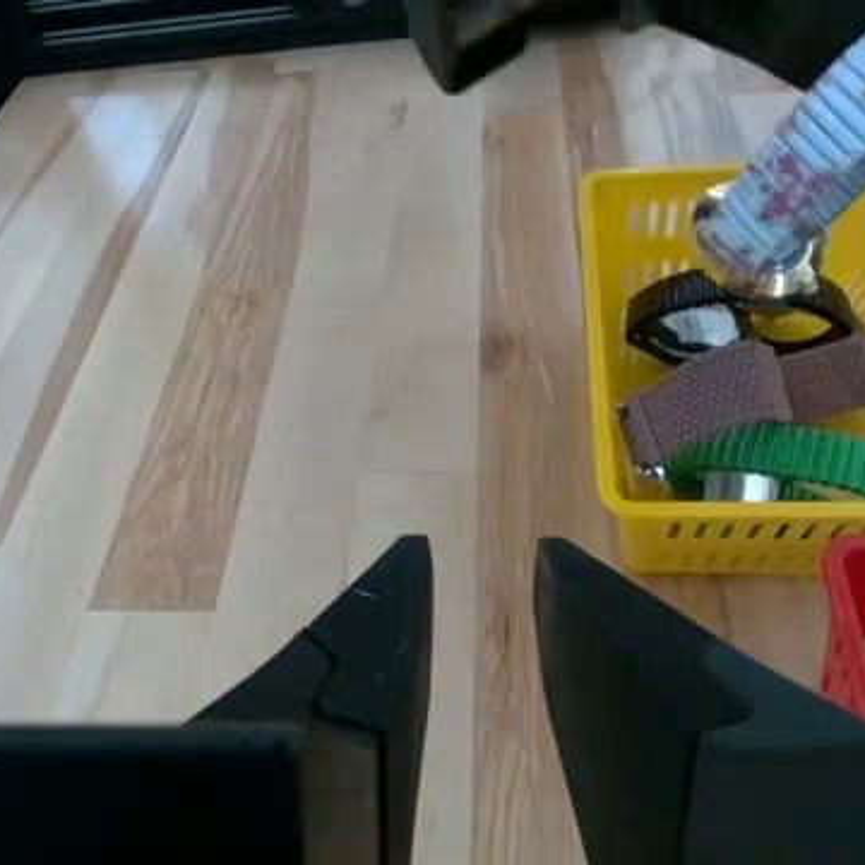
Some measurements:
Input: What side-to-side motion aligns the claw with the patterned white strap?
Output: 8.9 centimetres to the right
Input: Robot, how far forward along the tool axis is the brown strip from your fingertips?
Output: 10.5 centimetres
Input: Left or right: where is the brown strip relative to the jaws?
Output: Right
